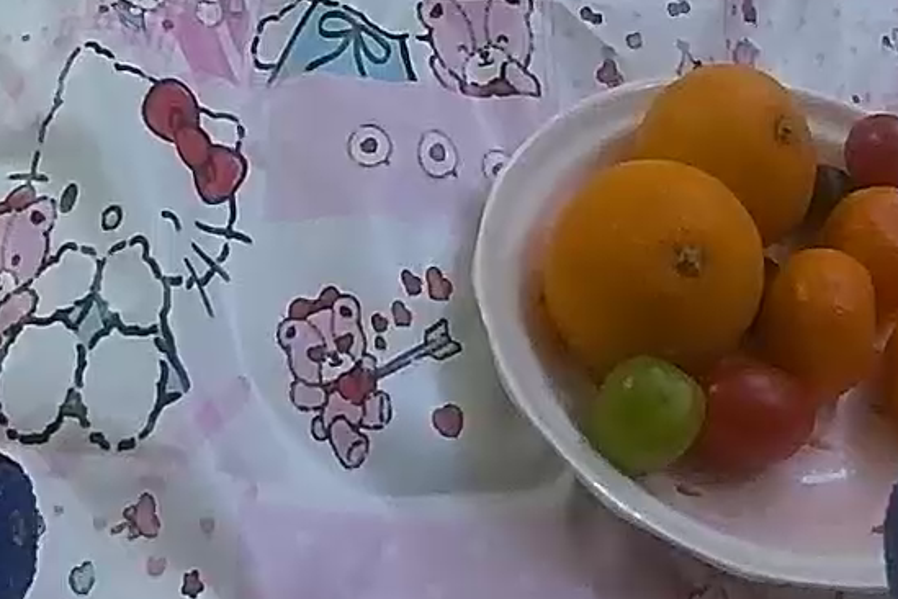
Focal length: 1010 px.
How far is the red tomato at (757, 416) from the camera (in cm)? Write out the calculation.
Physical size ~ 3.0 cm
Edges: (746, 473), (768, 365)
Size in the image = sqrt((768 - 746)**2 + (473 - 365)**2) = 110 px
Distance from the camera = focal length * physical size / size in the image = 1010 * 3.0 / 110 = 27.5 cm
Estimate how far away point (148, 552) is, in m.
0.23
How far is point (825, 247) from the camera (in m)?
0.31
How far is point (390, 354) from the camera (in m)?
0.28
